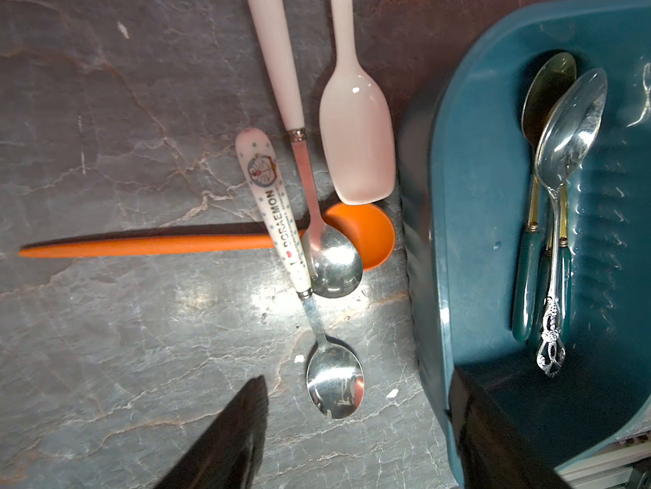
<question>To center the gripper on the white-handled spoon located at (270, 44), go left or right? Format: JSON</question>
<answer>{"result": "left"}</answer>
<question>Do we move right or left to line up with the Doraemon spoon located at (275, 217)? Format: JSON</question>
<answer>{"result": "left"}</answer>
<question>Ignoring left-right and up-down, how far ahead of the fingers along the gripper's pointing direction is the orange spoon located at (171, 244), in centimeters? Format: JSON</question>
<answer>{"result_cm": 6}</answer>
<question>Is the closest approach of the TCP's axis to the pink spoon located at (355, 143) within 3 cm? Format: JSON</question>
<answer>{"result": false}</answer>
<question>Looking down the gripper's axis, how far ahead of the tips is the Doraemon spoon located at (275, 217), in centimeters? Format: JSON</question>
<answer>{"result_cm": 6}</answer>
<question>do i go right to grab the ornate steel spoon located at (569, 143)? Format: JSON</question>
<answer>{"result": true}</answer>
